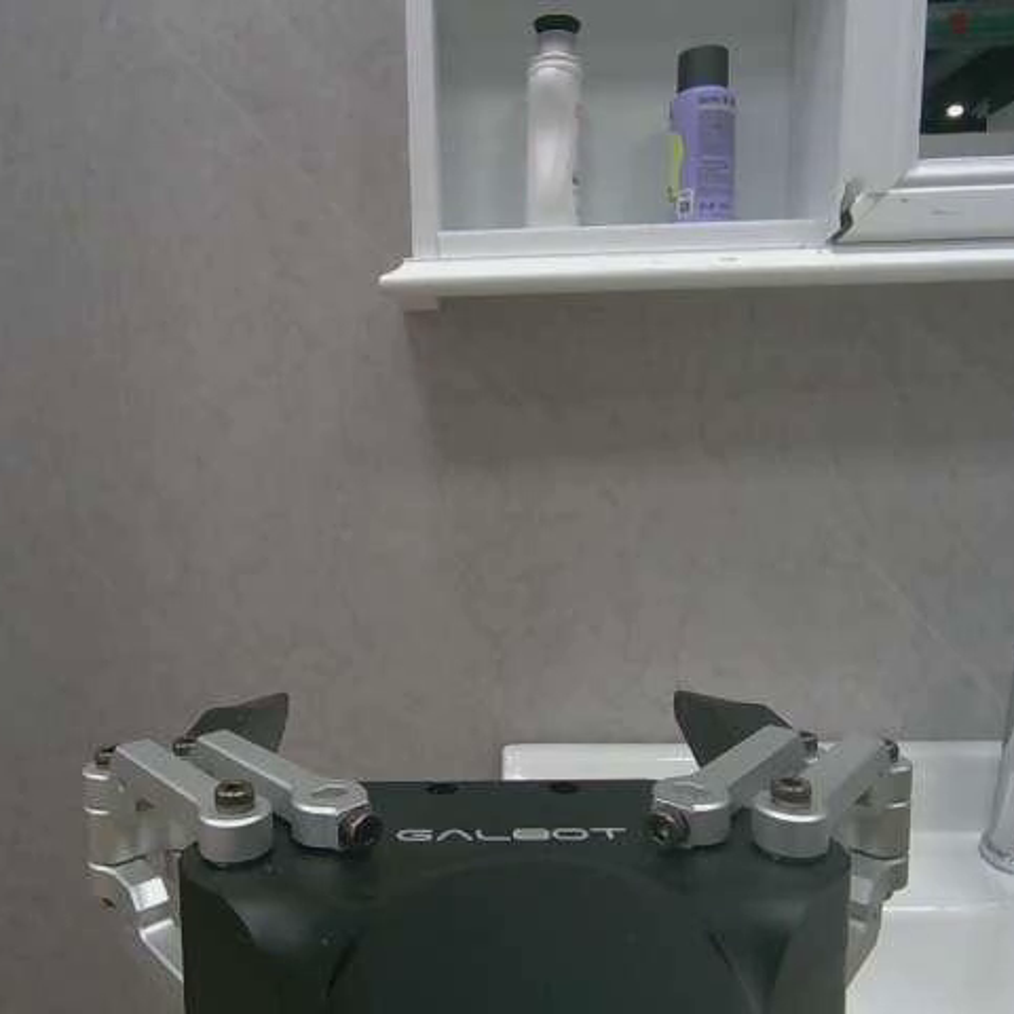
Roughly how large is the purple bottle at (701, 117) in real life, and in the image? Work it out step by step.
Real size ≈ 11.8 cm
Opposite edges: (701, 47), (701, 220)
Size in pixels = 220 - 47 = 173 px
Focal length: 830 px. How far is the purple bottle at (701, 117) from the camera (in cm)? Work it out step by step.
Depth = focal length × real size / size in pixels = 830 × 11.8 / 173 = 56.6 cm
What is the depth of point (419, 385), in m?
0.675
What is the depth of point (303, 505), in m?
0.697
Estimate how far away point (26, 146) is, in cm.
66.7
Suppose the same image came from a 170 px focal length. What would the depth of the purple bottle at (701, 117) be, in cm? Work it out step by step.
Depth = focal length × real size / size in pixels = 170 × 11.8 / 173 = 11.6 cm
